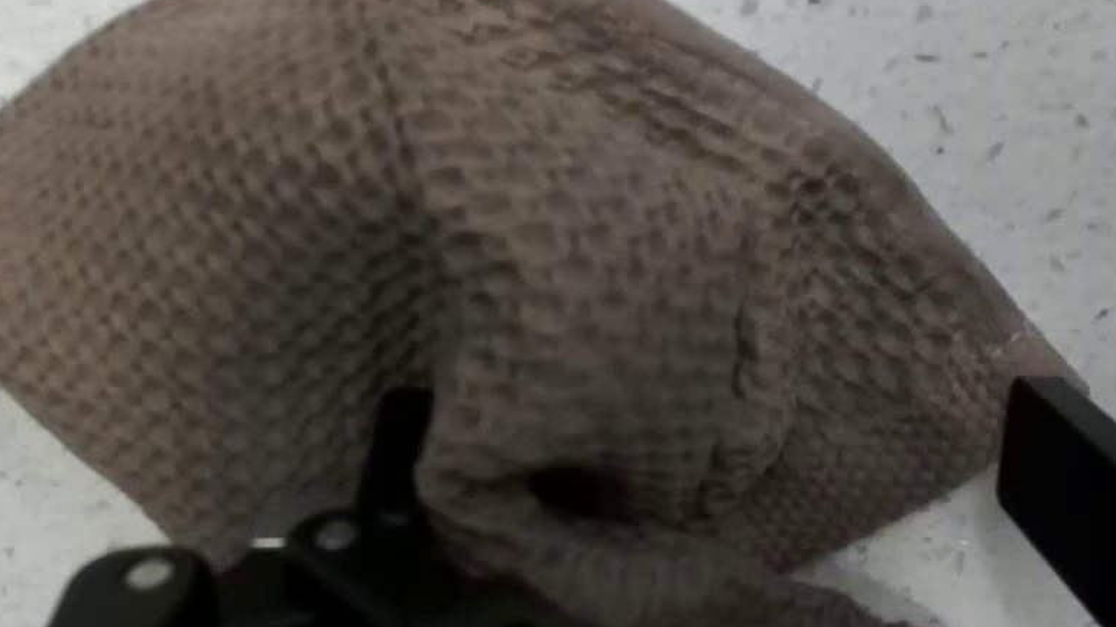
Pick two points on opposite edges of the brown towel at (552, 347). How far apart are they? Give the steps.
Actual span ≈ 15.4 cm
Endpoints: (58, 62), (870, 530)
Span in pixels = √((870 − 58)² + (530 − 62)²) = 937 px
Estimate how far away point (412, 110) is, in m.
0.137
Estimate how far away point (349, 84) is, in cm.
13.9
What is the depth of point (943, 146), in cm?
16.5
